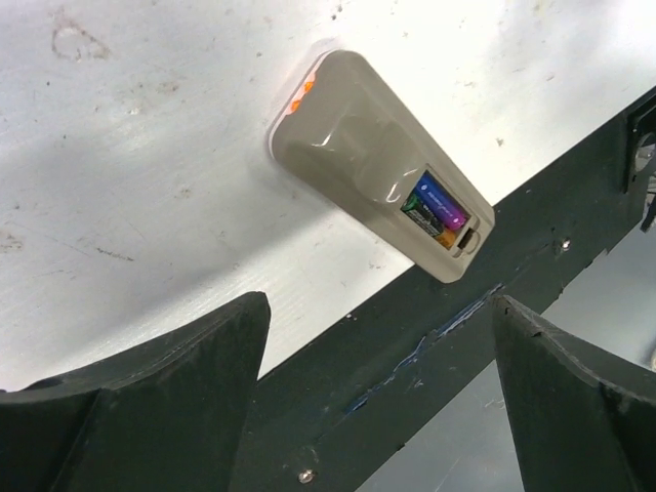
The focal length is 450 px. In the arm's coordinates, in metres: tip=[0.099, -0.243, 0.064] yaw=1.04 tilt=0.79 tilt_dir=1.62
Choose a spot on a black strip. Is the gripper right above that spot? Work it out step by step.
Black strip: at (393, 349)
Going straight down, the gripper lands at: (296, 243)
Gap right in the image ≈ 0.054 m
Gap up in the image ≈ -0.086 m
Image right, in the arm's axes = (cos(yaw), sin(yaw)) = (cos(1.04), sin(1.04)) = (0.506, 0.862)
Image up, in the arm's axes = (-sin(yaw), cos(yaw)) = (-0.862, 0.506)
Move = gap right × image right + gap up × image up = 0.054 × (0.506, 0.862) + (-0.086) × (-0.862, 0.506) = (0.101, 0.003) m
Goal = tip + move = (0.099, -0.243) + (0.101, 0.003) = (0.200, -0.240) m
Distance to move = √(0.101² + 0.003²) = 0.101 m
Lined up (within 0.02 m)? 0.101 ≥ 0.02, so no
